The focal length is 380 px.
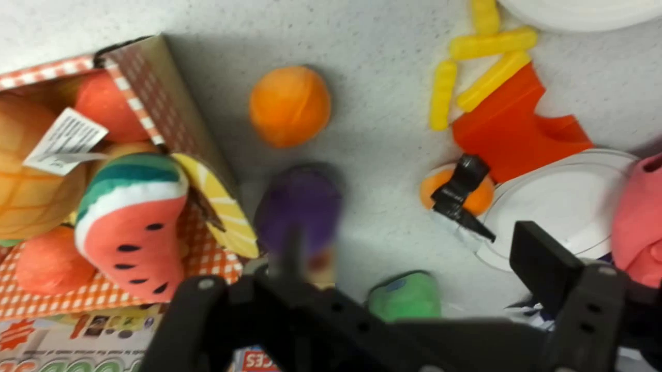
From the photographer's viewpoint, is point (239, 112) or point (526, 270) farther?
point (239, 112)

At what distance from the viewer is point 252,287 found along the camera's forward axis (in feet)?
0.371

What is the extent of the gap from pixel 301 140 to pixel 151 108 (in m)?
0.098

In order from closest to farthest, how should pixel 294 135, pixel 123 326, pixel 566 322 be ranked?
1. pixel 566 322
2. pixel 294 135
3. pixel 123 326

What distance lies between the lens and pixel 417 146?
0.311m

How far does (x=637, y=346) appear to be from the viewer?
0.115 metres

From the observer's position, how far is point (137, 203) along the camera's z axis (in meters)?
0.183

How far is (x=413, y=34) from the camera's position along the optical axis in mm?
251

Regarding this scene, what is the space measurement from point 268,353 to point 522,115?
0.730 feet

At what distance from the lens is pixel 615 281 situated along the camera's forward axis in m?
0.109

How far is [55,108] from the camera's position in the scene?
0.228 m

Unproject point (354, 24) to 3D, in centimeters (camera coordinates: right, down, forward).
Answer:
(1.4, -10.6, 24.7)

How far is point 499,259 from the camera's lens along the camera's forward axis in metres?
0.392

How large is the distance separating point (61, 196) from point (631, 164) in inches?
16.06

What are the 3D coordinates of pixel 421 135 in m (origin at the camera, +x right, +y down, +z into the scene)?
(0.071, -0.041, 0.304)

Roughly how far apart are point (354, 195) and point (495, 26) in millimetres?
176

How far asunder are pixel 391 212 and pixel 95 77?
0.838 feet

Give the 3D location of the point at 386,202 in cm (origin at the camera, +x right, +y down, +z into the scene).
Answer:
(5.0, 1.5, 35.4)

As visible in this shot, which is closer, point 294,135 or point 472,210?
point 294,135

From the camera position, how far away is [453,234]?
376mm

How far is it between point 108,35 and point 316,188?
0.176 meters

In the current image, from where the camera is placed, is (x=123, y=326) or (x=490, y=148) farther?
(x=123, y=326)

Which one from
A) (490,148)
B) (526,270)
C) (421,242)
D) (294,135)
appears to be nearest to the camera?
(526,270)
